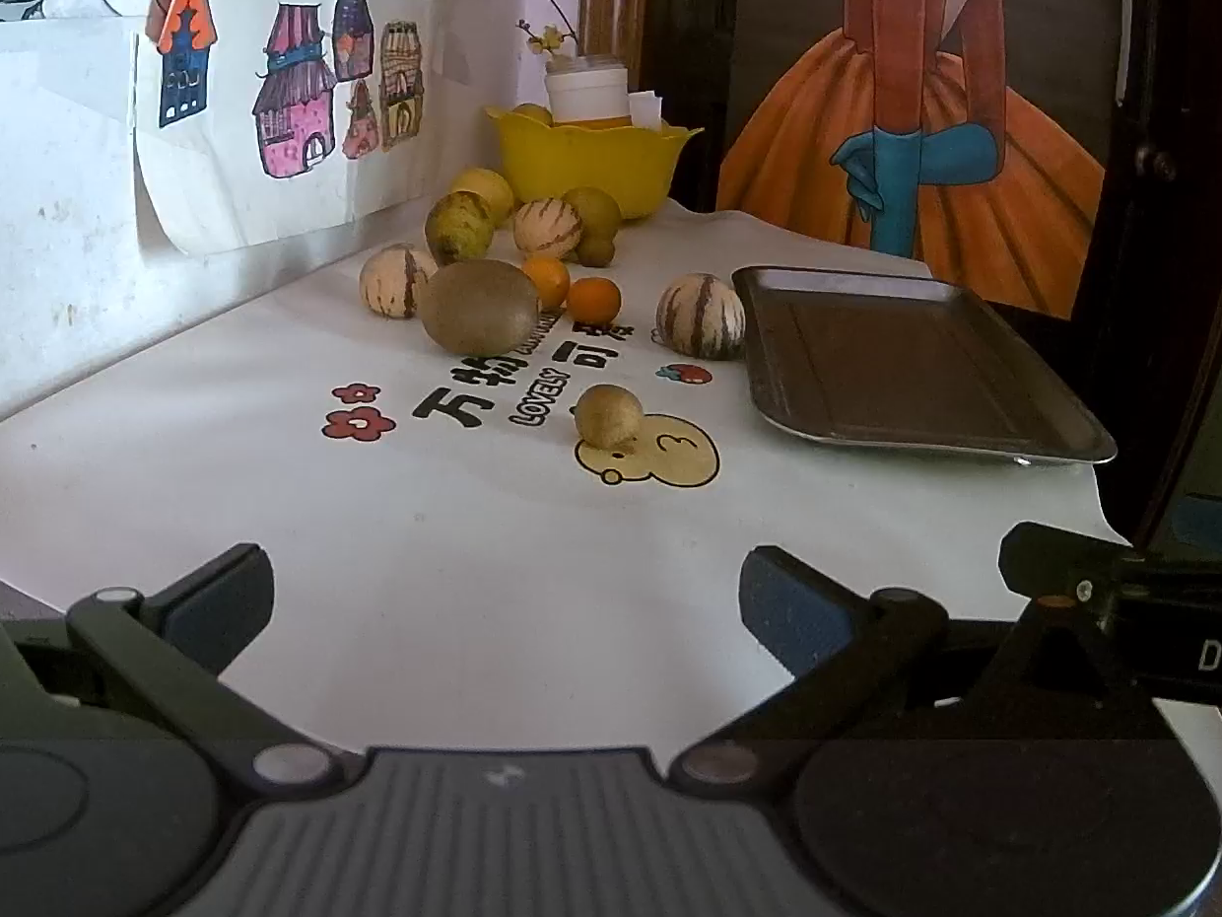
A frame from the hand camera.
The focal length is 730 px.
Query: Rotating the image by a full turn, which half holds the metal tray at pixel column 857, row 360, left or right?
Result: Right.
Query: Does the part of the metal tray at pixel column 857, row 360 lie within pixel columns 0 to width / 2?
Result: No.
